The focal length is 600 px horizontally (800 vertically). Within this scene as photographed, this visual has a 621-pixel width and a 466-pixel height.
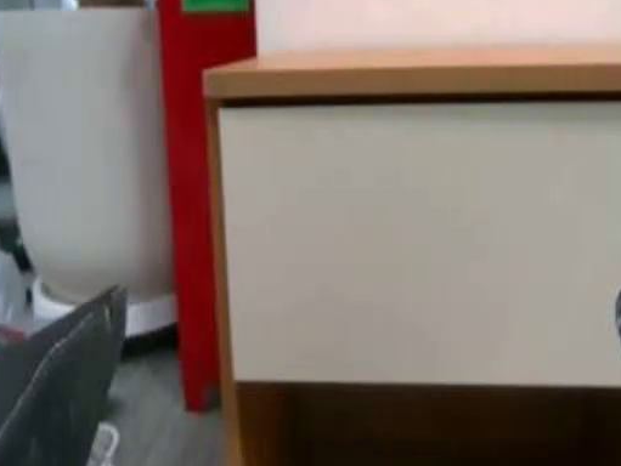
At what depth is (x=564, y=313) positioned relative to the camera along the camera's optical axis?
331mm

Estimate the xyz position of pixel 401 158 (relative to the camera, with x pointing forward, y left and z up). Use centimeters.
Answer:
(32.8, -5.0, 3.0)

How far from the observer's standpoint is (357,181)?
0.338 metres

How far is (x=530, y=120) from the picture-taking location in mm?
314

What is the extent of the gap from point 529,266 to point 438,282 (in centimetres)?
5.0

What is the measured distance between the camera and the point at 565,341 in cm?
33.5

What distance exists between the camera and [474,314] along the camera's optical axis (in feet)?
1.110

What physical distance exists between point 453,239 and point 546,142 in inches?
2.41

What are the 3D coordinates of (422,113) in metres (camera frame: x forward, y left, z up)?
(0.321, -0.060, 0.047)

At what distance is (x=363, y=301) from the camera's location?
351 millimetres

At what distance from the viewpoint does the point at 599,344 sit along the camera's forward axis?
334mm

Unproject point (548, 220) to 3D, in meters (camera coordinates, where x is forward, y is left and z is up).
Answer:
(0.322, -0.130, 0.005)

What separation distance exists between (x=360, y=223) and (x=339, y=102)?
5.2 cm

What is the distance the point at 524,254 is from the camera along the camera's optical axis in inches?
12.88

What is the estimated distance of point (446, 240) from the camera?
33.2 cm
